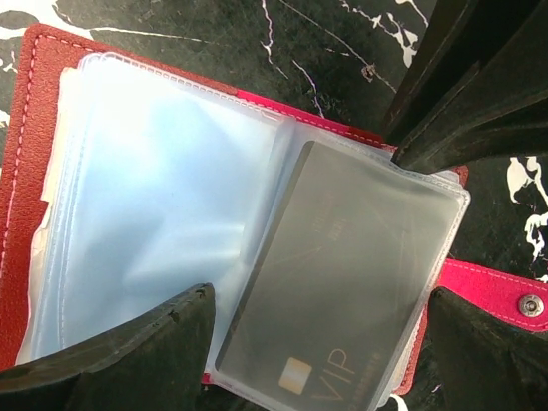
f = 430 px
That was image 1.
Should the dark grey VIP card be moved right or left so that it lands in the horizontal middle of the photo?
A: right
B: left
B
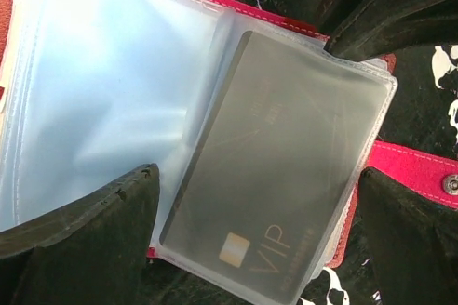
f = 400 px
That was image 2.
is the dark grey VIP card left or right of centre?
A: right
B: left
A
